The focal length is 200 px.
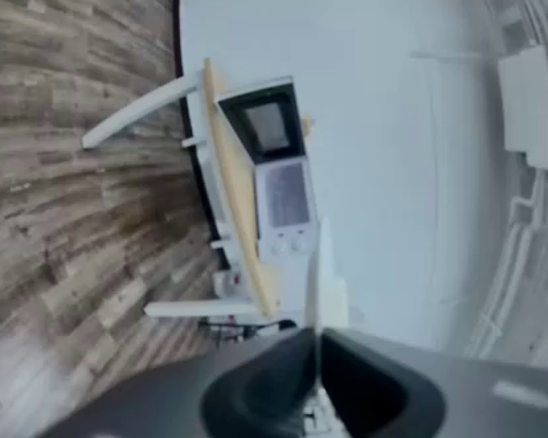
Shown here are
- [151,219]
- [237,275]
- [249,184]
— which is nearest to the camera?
[249,184]

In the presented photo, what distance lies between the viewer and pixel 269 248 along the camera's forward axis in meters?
0.733

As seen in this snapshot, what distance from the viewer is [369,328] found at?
1.835 meters

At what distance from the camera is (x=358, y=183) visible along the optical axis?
1464 millimetres

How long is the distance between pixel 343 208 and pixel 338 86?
37.29 inches

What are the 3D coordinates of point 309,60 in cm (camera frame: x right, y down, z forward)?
(21.0, -118.8, 126.0)

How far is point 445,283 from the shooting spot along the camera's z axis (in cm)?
158.3

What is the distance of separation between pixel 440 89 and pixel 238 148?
5.752 feet

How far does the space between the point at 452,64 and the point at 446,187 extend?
3.761ft

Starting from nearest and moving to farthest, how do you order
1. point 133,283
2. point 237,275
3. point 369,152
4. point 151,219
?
point 133,283 → point 151,219 → point 369,152 → point 237,275

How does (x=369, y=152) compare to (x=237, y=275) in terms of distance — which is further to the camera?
(x=237, y=275)

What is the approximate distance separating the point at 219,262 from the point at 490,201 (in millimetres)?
2794

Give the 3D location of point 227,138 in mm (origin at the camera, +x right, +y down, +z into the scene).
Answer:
(-161, -267, 651)

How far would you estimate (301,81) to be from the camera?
51.57 inches

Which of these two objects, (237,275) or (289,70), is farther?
(237,275)

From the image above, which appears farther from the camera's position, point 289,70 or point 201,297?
point 201,297

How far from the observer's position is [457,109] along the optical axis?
1.161 m

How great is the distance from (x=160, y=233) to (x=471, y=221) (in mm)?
2667

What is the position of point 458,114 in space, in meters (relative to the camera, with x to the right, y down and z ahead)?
(1.547, -0.962, 1.171)

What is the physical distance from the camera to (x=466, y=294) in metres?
1.570

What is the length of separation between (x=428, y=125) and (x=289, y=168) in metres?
1.366

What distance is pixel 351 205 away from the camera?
4.985ft

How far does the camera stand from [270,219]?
2.668ft
